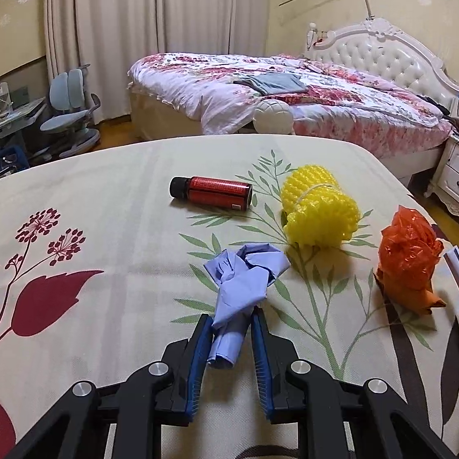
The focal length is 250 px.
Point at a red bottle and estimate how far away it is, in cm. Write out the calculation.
Position in the image: (207, 191)
Opposite edges: (208, 205), (212, 178)
Apparent span = √((212 − 208)² + (205 − 178)²) = 27 px
Real span ≈ 2.3 cm
Depth = focal length × real span / apparent span = 250 × 2.3 / 27 = 21.3 cm
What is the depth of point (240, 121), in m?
0.545
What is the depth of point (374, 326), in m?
0.141
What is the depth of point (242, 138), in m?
0.332
